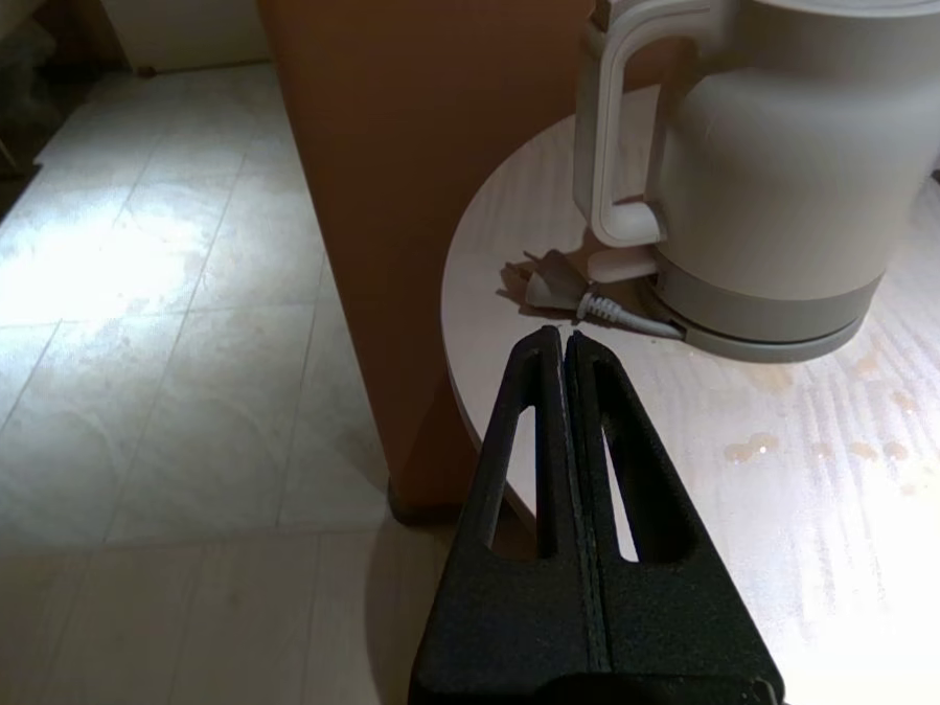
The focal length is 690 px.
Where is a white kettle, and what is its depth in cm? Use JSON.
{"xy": [809, 92], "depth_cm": 30.6}
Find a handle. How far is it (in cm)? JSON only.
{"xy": [610, 215], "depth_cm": 37.7}
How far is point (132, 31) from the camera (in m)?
2.646
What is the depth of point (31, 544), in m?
1.279
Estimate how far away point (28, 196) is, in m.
2.111
